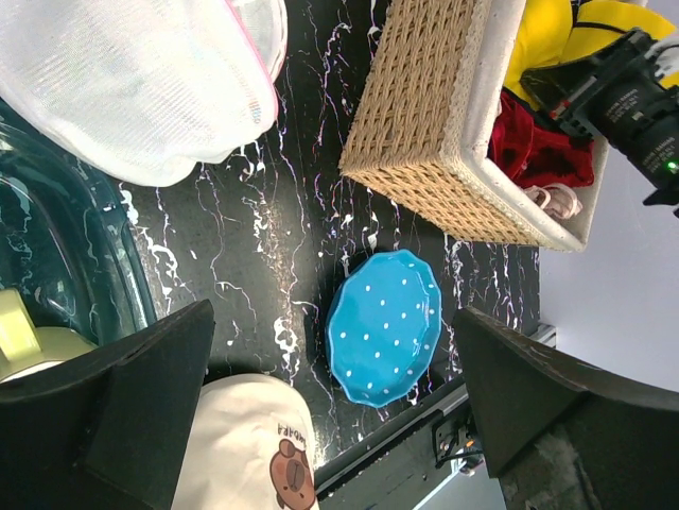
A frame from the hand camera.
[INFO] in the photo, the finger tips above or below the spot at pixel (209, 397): Above
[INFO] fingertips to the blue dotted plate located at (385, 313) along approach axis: 21 centimeters
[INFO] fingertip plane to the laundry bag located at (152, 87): 16 centimeters
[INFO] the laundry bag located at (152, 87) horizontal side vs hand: Left
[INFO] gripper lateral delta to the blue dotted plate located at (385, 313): 6 centimeters right
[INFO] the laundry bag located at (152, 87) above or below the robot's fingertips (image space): Above
